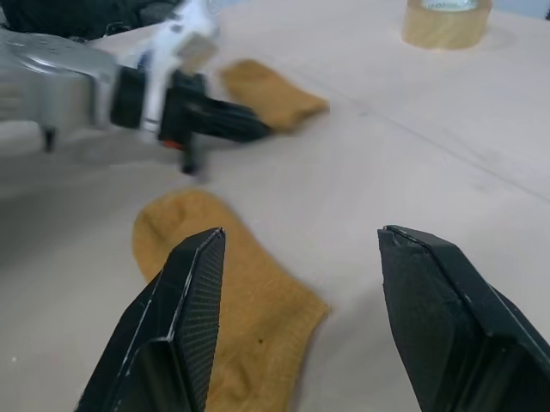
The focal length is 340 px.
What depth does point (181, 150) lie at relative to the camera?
11.18 inches

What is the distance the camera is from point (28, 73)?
228 millimetres

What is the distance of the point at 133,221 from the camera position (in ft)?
0.825

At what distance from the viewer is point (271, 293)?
0.633 feet

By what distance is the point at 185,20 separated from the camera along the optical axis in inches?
10.15

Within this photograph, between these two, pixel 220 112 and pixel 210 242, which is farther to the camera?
pixel 220 112

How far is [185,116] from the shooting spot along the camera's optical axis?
0.269 metres

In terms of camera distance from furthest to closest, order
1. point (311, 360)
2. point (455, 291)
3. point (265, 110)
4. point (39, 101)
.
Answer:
point (265, 110), point (39, 101), point (311, 360), point (455, 291)

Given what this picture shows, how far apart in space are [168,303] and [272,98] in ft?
1.040

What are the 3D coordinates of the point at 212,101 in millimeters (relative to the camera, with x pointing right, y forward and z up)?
(-49, 281, 87)

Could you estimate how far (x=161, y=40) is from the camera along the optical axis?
0.265m

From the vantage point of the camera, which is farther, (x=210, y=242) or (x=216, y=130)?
(x=216, y=130)

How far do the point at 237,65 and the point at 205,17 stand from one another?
0.532 feet

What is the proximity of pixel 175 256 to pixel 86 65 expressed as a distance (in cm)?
23.5

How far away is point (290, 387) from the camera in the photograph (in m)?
0.156

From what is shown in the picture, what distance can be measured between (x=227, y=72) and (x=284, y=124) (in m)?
0.138

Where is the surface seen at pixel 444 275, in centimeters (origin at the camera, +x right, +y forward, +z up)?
(3.5, 6.8, -1.4)

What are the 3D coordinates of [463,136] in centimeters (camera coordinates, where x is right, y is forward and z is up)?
(17.1, 29.8, 6.2)

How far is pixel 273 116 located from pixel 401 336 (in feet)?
0.903

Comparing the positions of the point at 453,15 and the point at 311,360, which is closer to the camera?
the point at 311,360

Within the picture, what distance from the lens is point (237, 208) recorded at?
253mm

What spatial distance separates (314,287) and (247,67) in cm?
30.4

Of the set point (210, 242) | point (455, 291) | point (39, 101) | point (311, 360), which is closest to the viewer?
point (455, 291)
